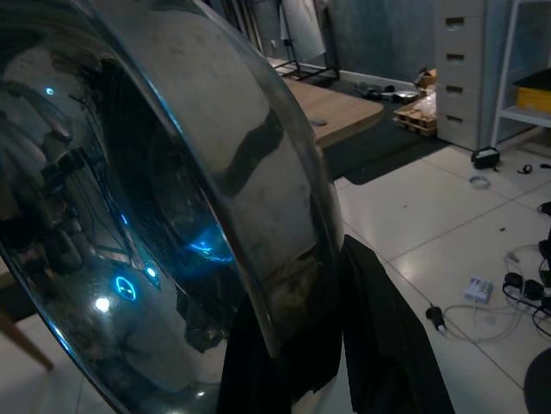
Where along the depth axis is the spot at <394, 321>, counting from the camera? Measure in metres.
0.068 m.
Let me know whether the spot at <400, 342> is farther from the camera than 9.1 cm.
Nope.
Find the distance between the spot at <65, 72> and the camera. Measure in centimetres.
12.0 cm.
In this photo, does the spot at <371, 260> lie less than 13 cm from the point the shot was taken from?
Yep.
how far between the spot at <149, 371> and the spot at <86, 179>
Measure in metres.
0.097 m.
